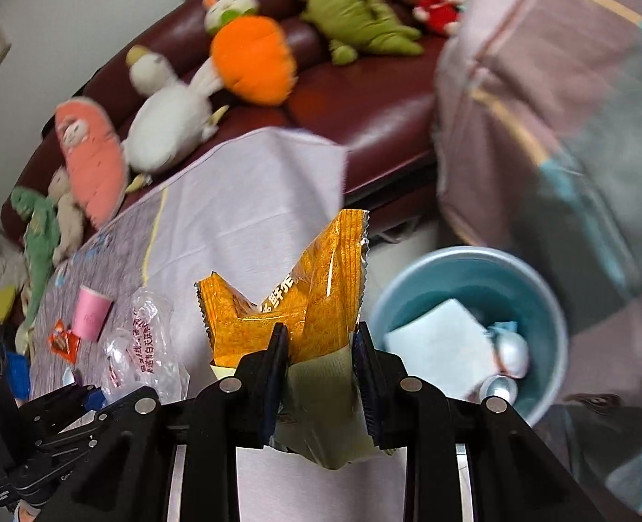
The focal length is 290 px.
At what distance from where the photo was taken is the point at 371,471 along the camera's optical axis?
233 mm

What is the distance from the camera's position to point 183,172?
1.718ft

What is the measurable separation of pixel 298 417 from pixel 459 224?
1.259ft

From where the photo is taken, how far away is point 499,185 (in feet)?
0.97

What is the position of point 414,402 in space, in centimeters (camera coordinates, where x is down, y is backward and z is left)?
(4.0, -7.0, -2.6)

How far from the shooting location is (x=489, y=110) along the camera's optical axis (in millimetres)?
257

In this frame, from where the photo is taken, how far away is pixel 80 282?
0.52 meters

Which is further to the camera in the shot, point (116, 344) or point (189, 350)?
point (189, 350)

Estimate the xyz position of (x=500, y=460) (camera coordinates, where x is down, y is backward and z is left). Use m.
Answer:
(0.047, -0.045, -0.043)

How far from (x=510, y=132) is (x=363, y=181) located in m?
0.34

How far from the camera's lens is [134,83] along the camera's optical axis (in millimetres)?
650

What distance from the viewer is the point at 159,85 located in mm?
690

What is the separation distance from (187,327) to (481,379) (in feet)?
1.21

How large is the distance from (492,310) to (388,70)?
23.51 inches

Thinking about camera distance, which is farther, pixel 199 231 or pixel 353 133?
pixel 353 133

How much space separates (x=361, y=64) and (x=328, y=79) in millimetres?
103

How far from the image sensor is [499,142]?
261mm

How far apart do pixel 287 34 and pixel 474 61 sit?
2.482 feet

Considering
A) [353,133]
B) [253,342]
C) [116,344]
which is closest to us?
[253,342]

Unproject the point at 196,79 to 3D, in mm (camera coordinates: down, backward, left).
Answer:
(-585, -721, 403)

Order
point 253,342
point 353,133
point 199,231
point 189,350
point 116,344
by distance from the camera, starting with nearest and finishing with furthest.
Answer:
1. point 253,342
2. point 116,344
3. point 189,350
4. point 199,231
5. point 353,133

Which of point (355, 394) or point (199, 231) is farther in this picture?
point (199, 231)

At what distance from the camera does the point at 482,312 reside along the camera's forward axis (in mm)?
371
